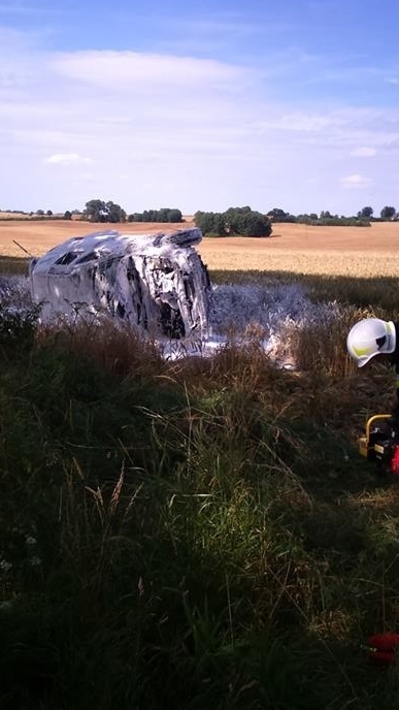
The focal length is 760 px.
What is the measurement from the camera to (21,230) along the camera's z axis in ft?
166

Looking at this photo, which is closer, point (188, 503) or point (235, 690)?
point (235, 690)

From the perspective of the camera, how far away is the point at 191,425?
4.09 metres

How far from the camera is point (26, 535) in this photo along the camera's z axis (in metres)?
3.14

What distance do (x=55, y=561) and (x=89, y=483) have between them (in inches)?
44.8

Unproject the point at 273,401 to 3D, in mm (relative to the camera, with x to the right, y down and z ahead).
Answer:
(668, 422, 6841)

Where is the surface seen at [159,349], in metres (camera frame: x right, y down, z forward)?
(-0.39, -0.06, 7.31)

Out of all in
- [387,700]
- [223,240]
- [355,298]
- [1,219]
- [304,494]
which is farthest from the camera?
[1,219]

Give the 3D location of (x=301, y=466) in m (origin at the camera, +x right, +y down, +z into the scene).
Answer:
(0.71, 0.78, 5.31)

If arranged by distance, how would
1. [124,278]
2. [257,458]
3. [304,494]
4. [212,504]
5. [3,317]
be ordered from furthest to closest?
[124,278], [3,317], [257,458], [304,494], [212,504]

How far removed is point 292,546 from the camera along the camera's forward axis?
130 inches

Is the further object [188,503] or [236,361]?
[236,361]

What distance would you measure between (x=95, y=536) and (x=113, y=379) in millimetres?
3283

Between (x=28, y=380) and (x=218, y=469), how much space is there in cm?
208

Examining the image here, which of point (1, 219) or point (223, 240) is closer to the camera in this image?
point (223, 240)

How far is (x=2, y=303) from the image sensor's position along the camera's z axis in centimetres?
753

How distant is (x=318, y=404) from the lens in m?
6.92

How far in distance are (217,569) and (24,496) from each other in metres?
1.01

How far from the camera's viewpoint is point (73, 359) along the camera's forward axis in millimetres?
6260

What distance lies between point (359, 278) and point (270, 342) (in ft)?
34.8

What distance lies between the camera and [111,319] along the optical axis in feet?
27.9

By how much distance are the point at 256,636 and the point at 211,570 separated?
40cm

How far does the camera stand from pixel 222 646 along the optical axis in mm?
2518
